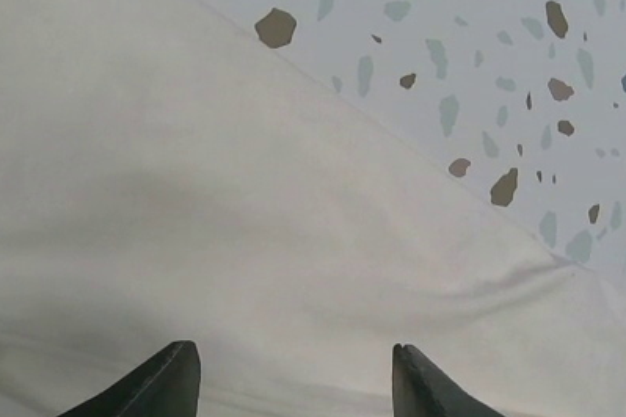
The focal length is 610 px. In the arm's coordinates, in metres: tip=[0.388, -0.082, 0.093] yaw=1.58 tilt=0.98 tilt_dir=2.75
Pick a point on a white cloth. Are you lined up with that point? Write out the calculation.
White cloth: pixel (74, 176)
Going straight down, the gripper lands at: (183, 329)
Gap right in the picture ≈ -0.038 m
Gap up in the picture ≈ 0.052 m
Picture right, in the arm's axes = (cos(yaw), sin(yaw)) = (cos(1.58), sin(1.58)) = (-0.009, 1.000)
Picture up, in the arm's axes = (-sin(yaw), cos(yaw)) = (-1.000, -0.009)
Move = gap right × picture right + gap up × picture up = -0.038 × (-0.009, 1.000) + 0.052 × (-1.000, -0.009) = (-0.052, -0.038) m
Goal = tip + move = (0.388, -0.082) + (-0.052, -0.038) = (0.336, -0.120) m
Length of the move = √((-0.052)² + (-0.038)²) = 0.064 m
Lined up (within 0.02 m)? 0.064 ≥ 0.02, so no
